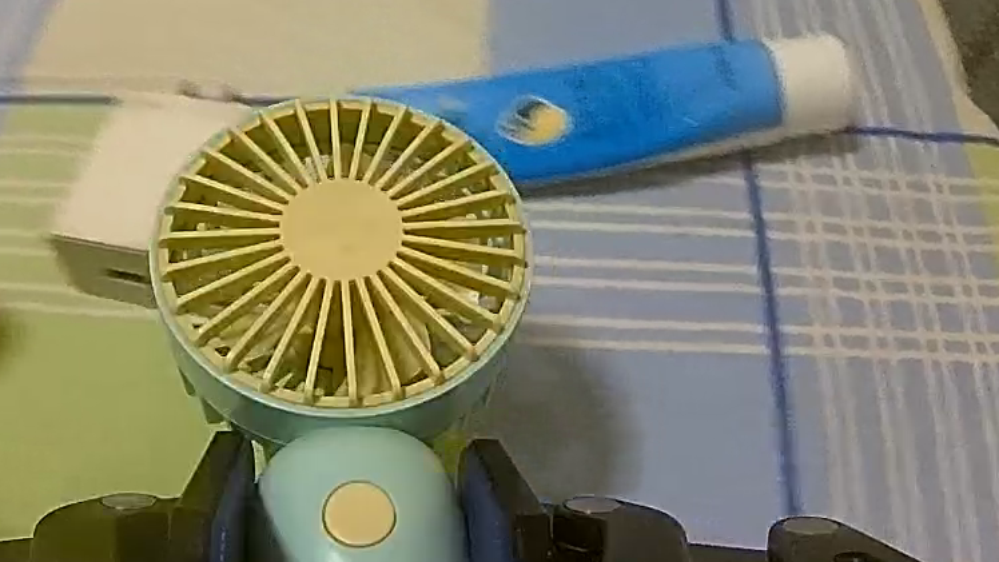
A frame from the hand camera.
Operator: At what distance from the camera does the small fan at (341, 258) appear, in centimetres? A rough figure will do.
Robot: 14 centimetres
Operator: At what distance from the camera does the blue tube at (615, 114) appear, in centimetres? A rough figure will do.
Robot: 27 centimetres
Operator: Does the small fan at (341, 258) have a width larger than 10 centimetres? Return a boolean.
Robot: False
